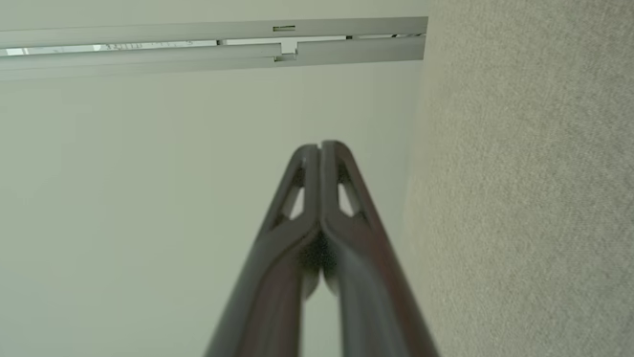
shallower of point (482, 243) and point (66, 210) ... point (482, 243)
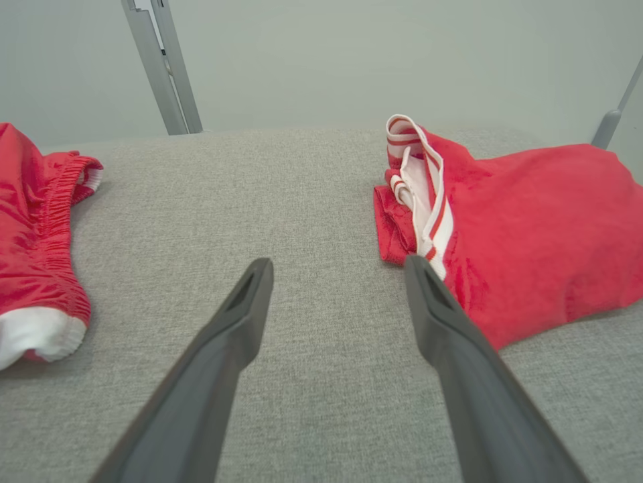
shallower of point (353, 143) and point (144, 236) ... point (144, 236)
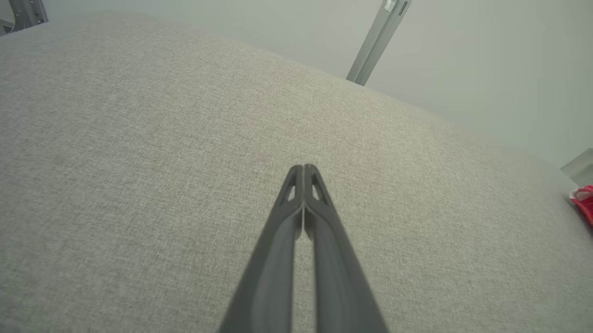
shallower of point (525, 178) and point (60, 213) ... point (60, 213)
